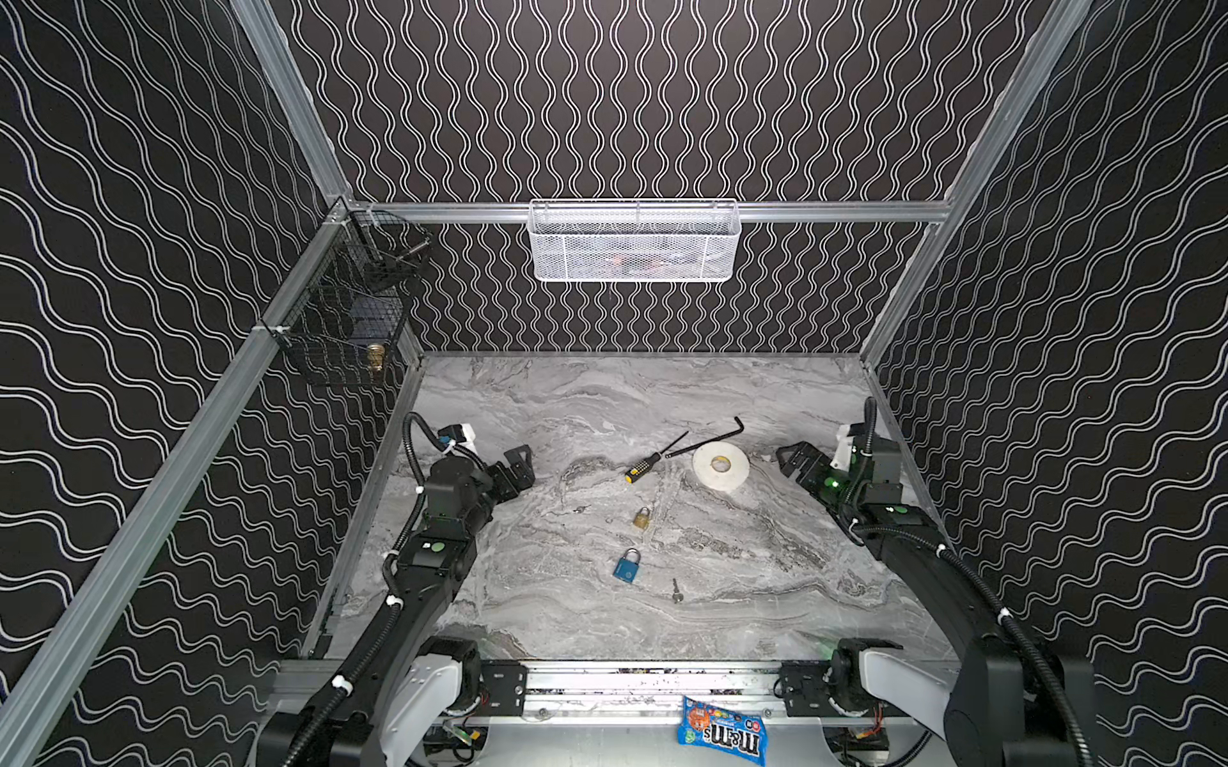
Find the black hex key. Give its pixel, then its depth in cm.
(737, 420), 109.6 cm
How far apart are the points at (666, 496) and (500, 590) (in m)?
0.36
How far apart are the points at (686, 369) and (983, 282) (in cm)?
60.9
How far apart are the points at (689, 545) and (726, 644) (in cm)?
17.9
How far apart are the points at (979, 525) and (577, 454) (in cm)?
77.5
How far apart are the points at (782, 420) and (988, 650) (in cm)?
70.8
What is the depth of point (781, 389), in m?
1.16
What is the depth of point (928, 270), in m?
1.03
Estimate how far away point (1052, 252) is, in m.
0.73
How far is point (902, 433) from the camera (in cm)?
113.2
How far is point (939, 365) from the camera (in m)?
0.99
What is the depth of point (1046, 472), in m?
0.75
